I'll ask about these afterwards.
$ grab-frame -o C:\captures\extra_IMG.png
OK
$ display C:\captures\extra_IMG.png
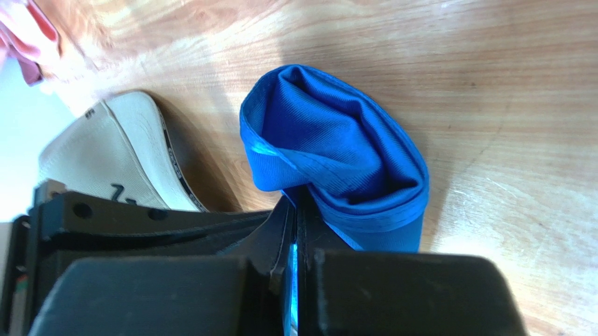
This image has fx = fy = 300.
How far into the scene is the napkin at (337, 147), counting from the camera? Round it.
About 11 centimetres
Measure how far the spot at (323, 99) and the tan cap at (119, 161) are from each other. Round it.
About 24 centimetres
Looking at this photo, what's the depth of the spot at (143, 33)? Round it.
About 19 centimetres
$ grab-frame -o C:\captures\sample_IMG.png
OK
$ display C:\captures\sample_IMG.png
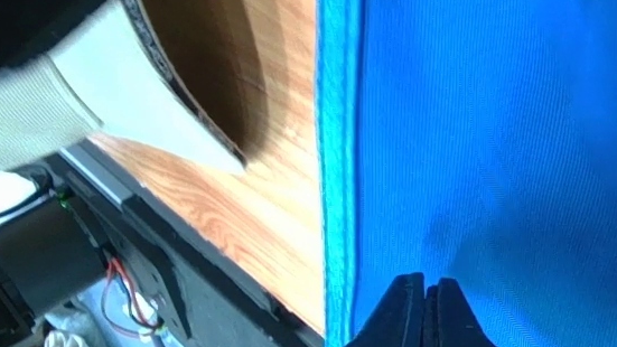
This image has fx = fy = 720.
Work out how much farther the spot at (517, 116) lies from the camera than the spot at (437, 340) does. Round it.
About 2 centimetres
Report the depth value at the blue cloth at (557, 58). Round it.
About 11 centimetres
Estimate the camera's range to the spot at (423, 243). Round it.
About 15 centimetres
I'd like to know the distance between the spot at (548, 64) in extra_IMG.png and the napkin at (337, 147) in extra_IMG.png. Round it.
About 6 centimetres
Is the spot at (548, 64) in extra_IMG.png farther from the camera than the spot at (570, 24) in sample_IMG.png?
No
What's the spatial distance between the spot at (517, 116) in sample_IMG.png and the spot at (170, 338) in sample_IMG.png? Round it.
About 40 centimetres
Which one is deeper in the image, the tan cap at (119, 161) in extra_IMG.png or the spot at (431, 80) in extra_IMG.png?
The tan cap at (119, 161) in extra_IMG.png
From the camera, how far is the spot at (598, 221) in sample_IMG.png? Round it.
About 12 centimetres
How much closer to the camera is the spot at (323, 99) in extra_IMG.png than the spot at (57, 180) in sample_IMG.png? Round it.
38 centimetres
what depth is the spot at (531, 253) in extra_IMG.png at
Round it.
About 10 centimetres
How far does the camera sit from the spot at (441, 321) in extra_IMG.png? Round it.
About 3 centimetres
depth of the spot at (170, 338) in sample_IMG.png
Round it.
About 49 centimetres
